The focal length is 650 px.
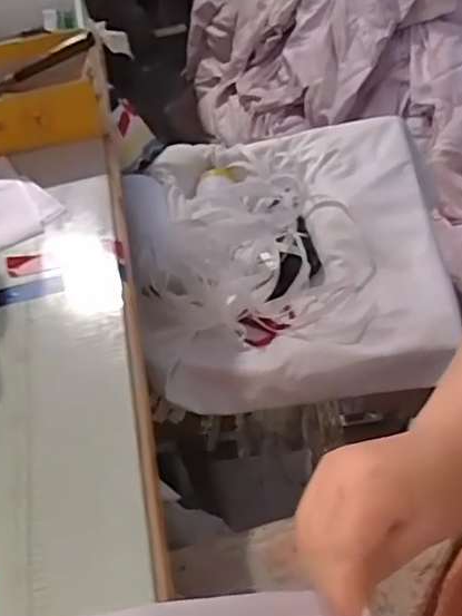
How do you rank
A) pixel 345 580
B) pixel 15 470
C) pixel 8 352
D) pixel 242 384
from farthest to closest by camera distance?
pixel 242 384
pixel 8 352
pixel 15 470
pixel 345 580

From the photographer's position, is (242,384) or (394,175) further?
(394,175)

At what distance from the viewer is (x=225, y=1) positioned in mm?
1566

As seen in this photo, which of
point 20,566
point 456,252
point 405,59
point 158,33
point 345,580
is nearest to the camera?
point 345,580

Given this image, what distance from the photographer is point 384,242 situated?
75.7 centimetres

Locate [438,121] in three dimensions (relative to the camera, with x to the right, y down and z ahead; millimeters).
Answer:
(387, -342, 1257)

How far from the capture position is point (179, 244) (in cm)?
77.2

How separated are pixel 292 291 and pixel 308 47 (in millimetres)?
814

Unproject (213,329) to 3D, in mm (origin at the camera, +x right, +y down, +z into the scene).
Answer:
(-20, 25, 727)

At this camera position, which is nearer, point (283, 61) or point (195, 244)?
point (195, 244)

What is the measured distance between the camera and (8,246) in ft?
1.64

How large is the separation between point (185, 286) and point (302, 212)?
0.18 meters

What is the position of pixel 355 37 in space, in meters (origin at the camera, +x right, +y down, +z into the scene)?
(0.233, -0.499, 1.273)

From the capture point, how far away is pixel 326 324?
705mm

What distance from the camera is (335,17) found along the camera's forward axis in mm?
1300

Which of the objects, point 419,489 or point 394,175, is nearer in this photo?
point 419,489

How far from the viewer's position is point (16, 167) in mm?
555

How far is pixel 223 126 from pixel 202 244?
2.697ft

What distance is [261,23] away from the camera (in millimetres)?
1455

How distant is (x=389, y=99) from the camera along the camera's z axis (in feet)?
4.35

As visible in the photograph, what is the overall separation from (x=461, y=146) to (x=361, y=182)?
50.7 centimetres

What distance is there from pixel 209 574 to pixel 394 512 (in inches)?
10.06

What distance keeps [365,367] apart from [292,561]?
0.25m
